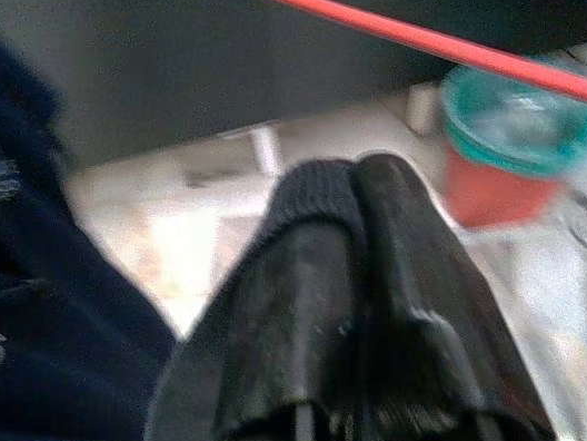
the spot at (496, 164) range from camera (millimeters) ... 716
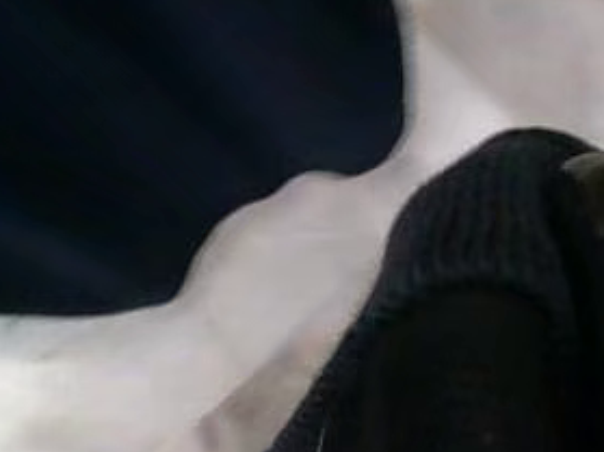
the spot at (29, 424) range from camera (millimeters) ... 755
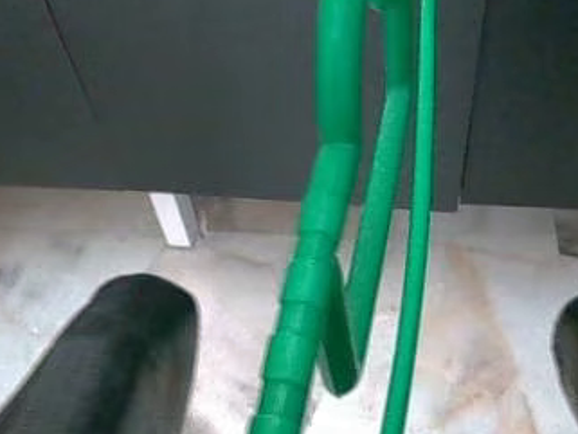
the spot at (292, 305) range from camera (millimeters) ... 84
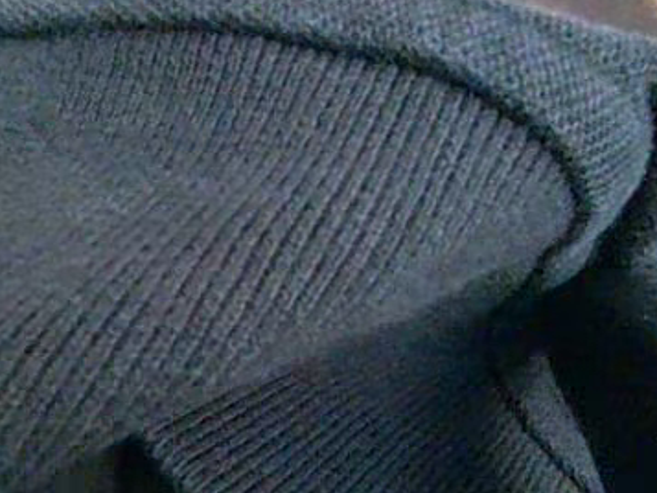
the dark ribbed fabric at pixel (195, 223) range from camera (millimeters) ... 60
